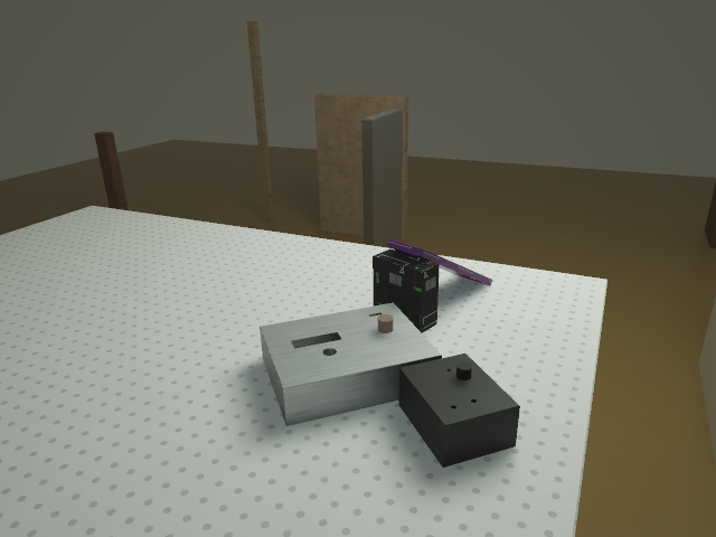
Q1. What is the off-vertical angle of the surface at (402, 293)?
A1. 0°

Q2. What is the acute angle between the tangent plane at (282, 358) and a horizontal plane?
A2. 0°

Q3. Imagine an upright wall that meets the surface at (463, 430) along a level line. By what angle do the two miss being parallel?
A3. 0°

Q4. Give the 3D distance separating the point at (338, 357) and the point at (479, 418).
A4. 170 mm

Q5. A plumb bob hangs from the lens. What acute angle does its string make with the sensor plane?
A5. 23°

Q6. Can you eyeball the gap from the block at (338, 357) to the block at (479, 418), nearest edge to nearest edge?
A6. 8 mm

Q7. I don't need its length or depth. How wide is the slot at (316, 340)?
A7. 18 mm

